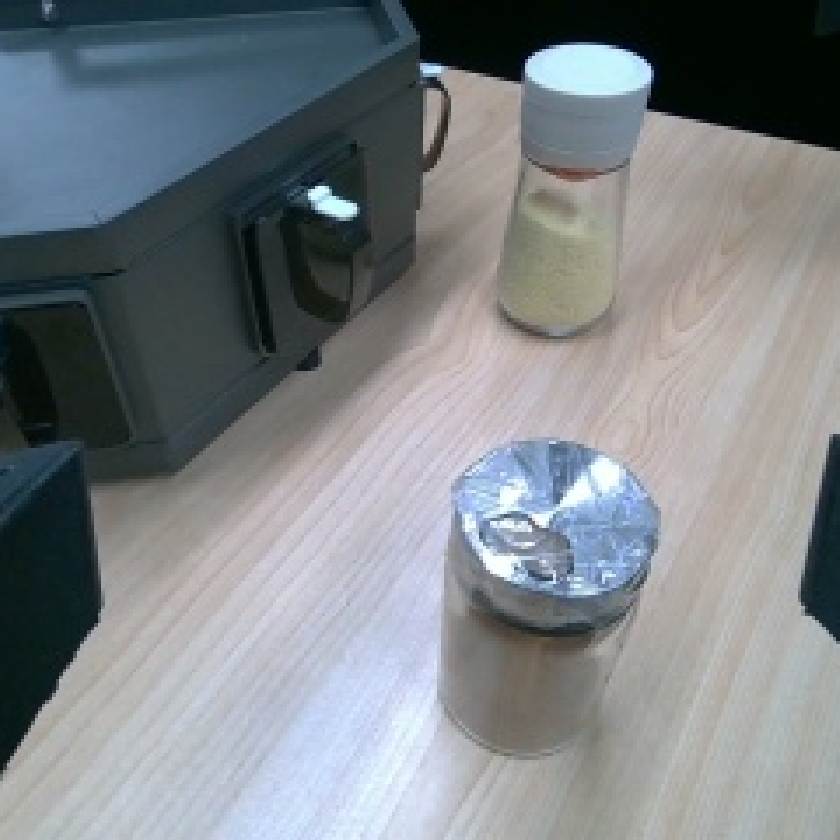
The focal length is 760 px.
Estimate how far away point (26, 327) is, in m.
0.320
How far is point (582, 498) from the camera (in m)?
0.254
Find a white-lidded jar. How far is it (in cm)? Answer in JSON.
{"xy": [586, 78], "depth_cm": 40.1}
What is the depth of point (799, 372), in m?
0.475
